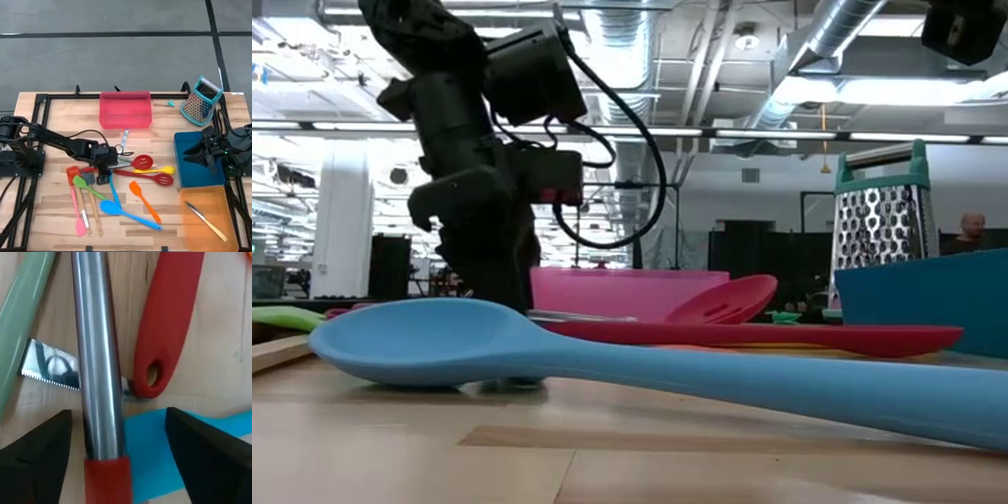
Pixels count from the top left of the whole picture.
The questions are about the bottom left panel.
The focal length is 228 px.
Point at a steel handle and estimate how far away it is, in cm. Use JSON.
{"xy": [95, 357], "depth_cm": 9.0}
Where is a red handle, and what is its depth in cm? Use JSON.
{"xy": [166, 321], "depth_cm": 10.3}
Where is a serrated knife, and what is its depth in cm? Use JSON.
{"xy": [44, 367], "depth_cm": 10.9}
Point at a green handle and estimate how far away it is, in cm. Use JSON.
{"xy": [8, 350], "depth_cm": 10.5}
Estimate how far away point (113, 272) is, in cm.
11.5
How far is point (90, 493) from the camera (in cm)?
9.1
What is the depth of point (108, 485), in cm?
8.8
